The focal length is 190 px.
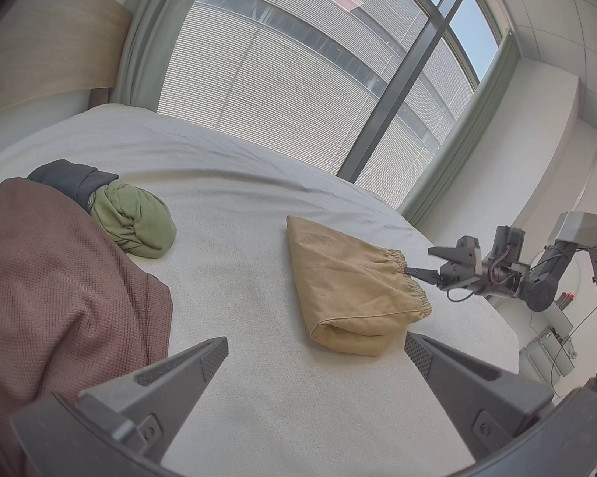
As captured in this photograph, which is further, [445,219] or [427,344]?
[445,219]

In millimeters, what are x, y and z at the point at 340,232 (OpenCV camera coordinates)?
(87, -12, 389)

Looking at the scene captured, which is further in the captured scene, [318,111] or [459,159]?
[459,159]

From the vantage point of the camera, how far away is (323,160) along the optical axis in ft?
4.540

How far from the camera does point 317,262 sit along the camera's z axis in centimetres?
26.2

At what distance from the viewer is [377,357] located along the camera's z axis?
0.734ft

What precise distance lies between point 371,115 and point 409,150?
478mm

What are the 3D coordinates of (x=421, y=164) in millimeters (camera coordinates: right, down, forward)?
(1161, -718, 1542)

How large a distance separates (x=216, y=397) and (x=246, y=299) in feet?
0.371

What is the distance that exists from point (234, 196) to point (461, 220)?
6.817ft

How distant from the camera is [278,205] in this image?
18.02 inches

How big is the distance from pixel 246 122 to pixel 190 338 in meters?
1.207

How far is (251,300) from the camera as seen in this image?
22.3 centimetres

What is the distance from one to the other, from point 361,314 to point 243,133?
1209 millimetres

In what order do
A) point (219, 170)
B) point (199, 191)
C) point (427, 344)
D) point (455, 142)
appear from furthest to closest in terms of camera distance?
1. point (455, 142)
2. point (219, 170)
3. point (199, 191)
4. point (427, 344)

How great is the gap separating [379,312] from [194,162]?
523mm

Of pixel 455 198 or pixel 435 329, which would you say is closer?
pixel 435 329

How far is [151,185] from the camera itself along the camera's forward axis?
0.966 feet

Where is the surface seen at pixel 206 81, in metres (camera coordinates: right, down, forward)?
(-0.510, -0.848, 0.809)

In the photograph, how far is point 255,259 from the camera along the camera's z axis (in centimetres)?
28.1

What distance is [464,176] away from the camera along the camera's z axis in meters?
1.488

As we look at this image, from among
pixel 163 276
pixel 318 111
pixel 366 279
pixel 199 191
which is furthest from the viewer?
pixel 318 111

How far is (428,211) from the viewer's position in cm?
174.4
